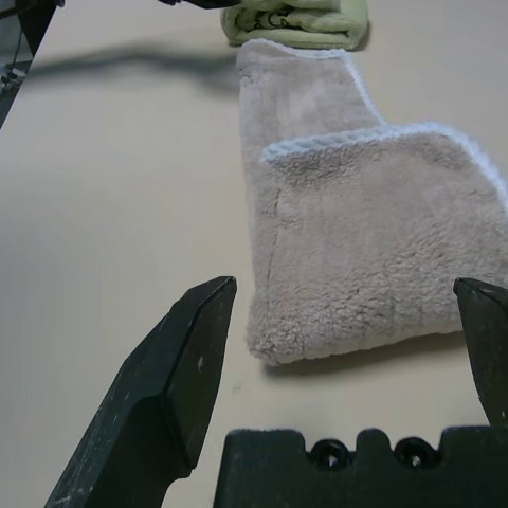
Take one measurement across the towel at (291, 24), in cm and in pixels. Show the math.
Real span ≈ 16.2 cm
Endpoints: (222, 24), (367, 24)
Span in pixels = 367 - 222 = 145 px
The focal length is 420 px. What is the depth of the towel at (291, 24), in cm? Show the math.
Distance from the camera = focal length × real span / span in pixels = 420 × 16.2 / 145 = 46.9 cm
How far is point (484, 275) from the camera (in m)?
0.180
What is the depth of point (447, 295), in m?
0.181
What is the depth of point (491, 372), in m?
0.097
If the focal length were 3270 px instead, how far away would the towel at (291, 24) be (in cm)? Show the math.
Distance from the camera = focal length × real span / span in pixels = 3270 × 16.2 / 145 = 365.3 cm
